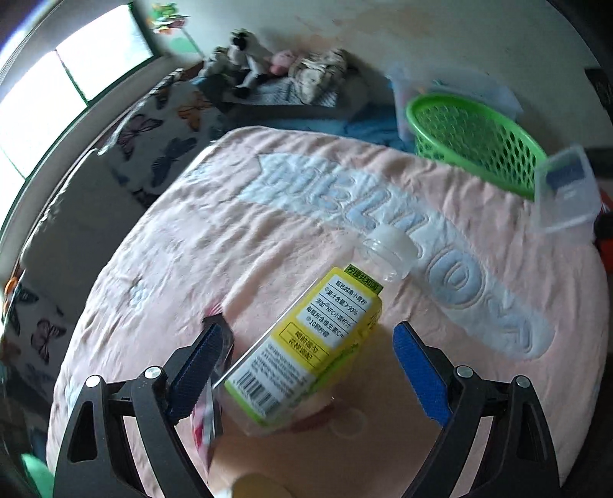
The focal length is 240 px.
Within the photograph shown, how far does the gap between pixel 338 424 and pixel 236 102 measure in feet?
4.305

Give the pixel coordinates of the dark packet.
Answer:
(227, 341)

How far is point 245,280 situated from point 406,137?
0.765 m

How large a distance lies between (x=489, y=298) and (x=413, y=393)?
0.101m

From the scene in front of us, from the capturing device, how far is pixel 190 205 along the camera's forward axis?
298 mm

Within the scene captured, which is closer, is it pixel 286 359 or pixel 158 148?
pixel 286 359

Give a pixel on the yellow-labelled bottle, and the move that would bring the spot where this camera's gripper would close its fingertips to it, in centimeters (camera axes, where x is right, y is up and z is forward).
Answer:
(307, 344), offset (0.1, -1.1, -0.9)

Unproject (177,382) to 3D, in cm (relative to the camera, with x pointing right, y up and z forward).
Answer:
(-4.6, -4.4, 6.7)

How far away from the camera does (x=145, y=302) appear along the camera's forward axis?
0.235 m

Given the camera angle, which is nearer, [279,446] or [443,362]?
[443,362]

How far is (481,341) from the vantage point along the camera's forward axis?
13.9 cm

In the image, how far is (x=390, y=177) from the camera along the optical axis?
0.776 ft

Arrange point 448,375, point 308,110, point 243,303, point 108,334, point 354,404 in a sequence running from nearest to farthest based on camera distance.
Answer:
point 448,375 < point 354,404 < point 243,303 < point 108,334 < point 308,110

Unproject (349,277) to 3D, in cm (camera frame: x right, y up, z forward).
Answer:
(2.5, -1.0, 13.6)

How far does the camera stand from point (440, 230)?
0.194 m

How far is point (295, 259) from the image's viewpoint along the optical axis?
0.215 m

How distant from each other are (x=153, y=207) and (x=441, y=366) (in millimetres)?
420

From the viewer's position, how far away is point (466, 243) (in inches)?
7.14

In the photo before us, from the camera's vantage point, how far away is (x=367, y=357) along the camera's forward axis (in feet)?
0.519

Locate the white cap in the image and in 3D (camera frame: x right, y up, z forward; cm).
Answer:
[395,245], at (5.9, 1.0, 14.8)
